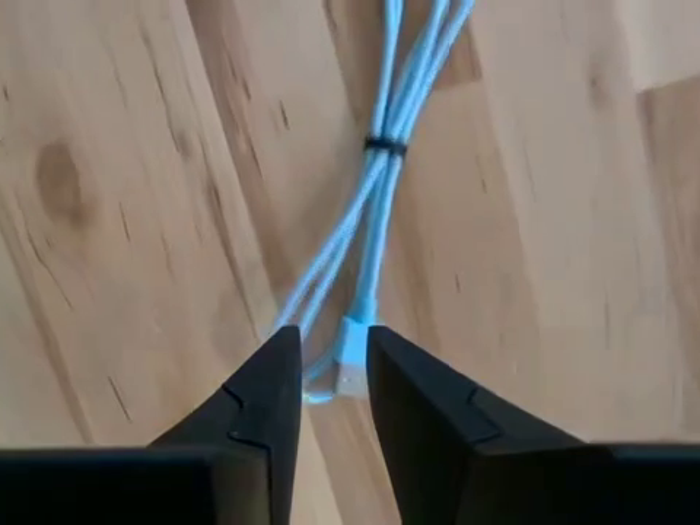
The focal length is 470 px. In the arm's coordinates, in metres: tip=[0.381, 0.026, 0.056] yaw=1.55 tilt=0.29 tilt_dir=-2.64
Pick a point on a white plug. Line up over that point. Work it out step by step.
White plug: at (350, 350)
Spot straight below the gripper: (349, 299)
Gap right in the image ~ 0.001 m
Gap up in the image ~ -0.017 m
Image right, in the arm's axes = (cos(yaw), sin(yaw)) = (cos(1.55), sin(1.55)) = (0.021, 1.000)
Image up, in the arm's axes = (-sin(yaw), cos(yaw)) = (-1.000, 0.021)
Move = gap right * image right + gap up * image up = 0.001 * (0.021, 1.000) + (-0.017) * (-1.000, 0.021) = (0.017, 0.001) m
Goal = tip + move = (0.381, 0.026) + (0.017, 0.001) = (0.398, 0.027) m
Distance to move = sqrt(0.017**2 + 0.001**2) = 0.017 m
Lined up before moving (within 0.02 m)? 0.017 < 0.02, so yes
